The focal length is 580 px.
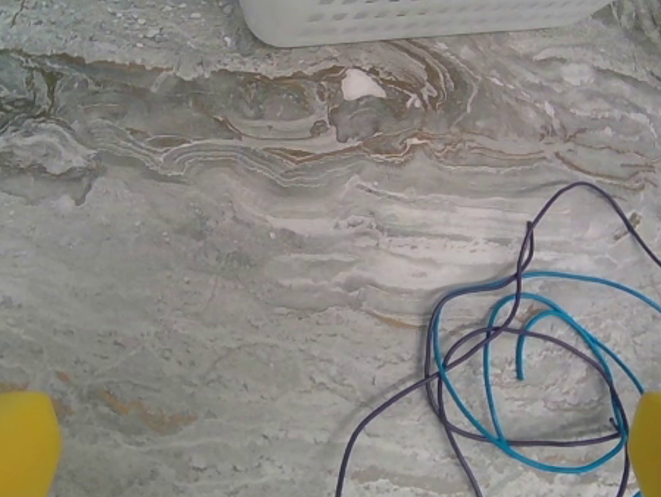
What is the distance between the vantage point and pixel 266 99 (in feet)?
0.825

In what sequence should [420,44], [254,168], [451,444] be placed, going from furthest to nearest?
1. [420,44]
2. [254,168]
3. [451,444]

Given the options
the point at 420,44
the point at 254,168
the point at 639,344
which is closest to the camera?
the point at 254,168

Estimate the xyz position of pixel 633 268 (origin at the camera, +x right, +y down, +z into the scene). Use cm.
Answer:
(14.4, 0.9, 27.3)

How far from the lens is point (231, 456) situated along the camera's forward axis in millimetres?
197

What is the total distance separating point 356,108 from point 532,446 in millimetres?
160

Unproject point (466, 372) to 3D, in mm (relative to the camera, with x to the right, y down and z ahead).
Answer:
(54, 49, 231)

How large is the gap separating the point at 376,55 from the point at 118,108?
125 mm

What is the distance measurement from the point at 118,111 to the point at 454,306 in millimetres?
159

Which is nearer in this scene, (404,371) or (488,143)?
(404,371)

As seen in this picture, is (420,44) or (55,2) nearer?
(55,2)

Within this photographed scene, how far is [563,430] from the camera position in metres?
0.233

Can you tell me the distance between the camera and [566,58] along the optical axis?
315 millimetres

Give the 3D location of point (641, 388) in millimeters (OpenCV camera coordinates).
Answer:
(124, 56, 232)

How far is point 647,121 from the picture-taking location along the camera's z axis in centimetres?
31.4

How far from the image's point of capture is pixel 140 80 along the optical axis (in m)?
0.238

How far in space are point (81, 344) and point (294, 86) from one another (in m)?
0.140

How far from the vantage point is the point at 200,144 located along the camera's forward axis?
23.5 cm

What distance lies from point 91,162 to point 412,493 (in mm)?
170

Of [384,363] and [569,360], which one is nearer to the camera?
[384,363]

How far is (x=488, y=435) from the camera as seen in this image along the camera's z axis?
207mm

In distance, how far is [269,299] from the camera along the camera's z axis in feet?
0.721

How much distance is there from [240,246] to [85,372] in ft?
0.227
